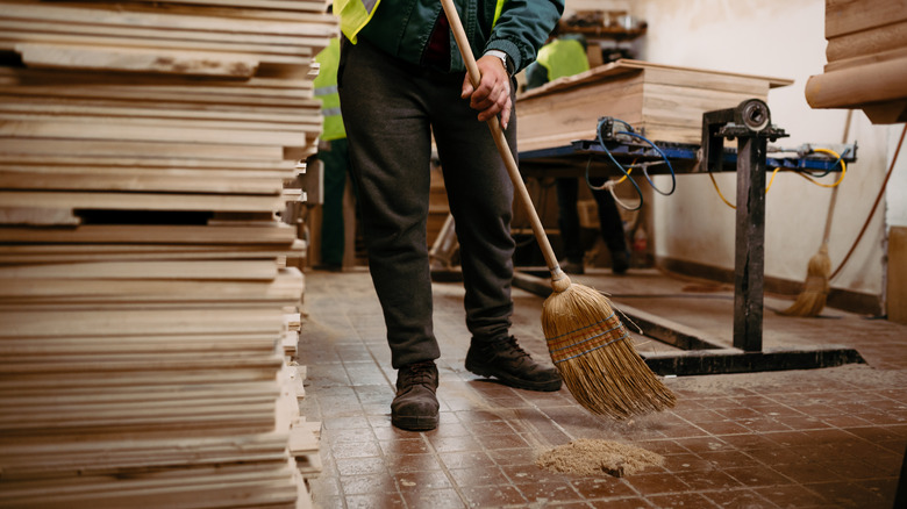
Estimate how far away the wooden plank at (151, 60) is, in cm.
114.3
